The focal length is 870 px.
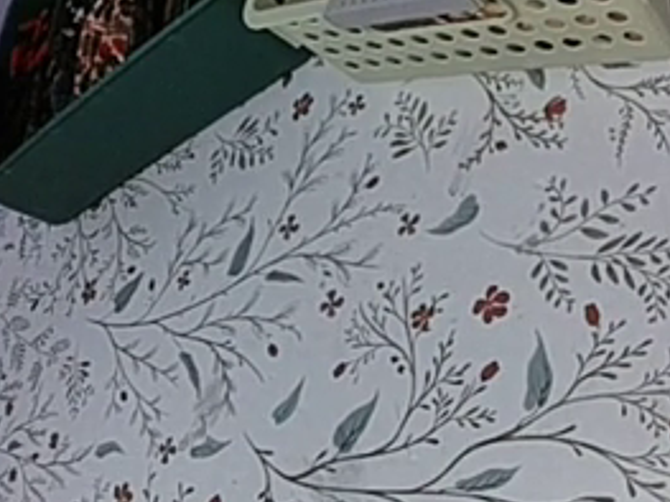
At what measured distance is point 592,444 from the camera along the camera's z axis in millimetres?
306

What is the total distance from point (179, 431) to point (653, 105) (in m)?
0.299

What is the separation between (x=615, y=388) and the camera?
0.307 meters

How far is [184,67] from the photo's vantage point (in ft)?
1.663

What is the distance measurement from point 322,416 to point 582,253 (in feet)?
0.473

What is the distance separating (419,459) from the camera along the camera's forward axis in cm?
35.6

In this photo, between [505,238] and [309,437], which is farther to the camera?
[309,437]

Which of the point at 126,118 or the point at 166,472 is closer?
the point at 166,472

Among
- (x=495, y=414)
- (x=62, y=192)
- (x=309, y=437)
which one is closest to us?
(x=495, y=414)

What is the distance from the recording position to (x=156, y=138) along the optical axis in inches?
22.39

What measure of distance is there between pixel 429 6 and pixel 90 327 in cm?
34.3

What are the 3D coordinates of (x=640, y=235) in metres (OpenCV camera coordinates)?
(0.119, -0.006, 0.324)

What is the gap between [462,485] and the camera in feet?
1.104

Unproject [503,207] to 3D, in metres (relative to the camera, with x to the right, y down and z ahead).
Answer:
(0.074, -0.019, 0.376)

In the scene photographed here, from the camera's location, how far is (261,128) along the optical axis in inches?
20.64

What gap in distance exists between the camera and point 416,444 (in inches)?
14.17

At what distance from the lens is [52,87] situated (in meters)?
0.569

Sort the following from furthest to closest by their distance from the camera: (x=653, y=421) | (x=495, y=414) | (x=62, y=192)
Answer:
(x=62, y=192) > (x=495, y=414) > (x=653, y=421)

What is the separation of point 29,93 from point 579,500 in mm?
516

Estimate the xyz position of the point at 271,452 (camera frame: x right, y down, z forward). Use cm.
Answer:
(-3.2, 9.7, 41.6)

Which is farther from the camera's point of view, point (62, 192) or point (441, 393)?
point (62, 192)

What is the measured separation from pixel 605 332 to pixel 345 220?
16.4 cm

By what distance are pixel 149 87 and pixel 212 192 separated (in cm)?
7.5
